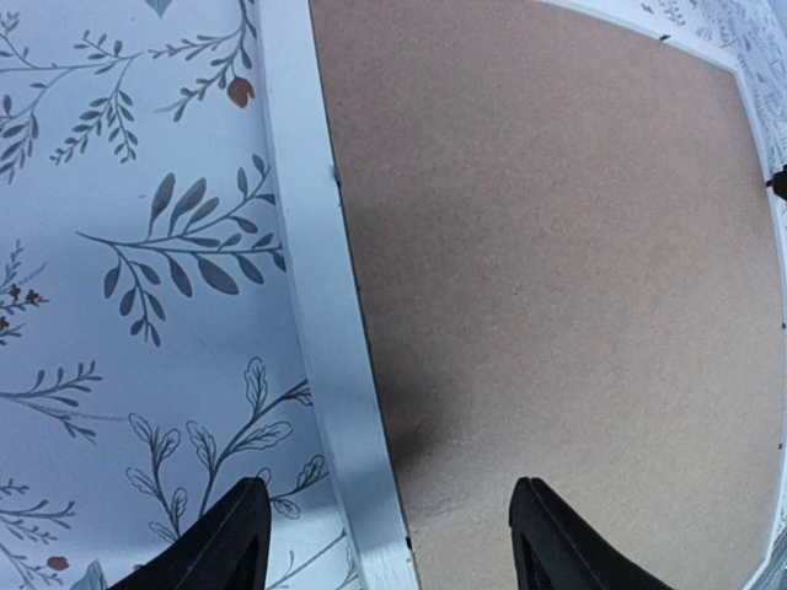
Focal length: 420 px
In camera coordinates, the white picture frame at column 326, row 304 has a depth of 10 cm.
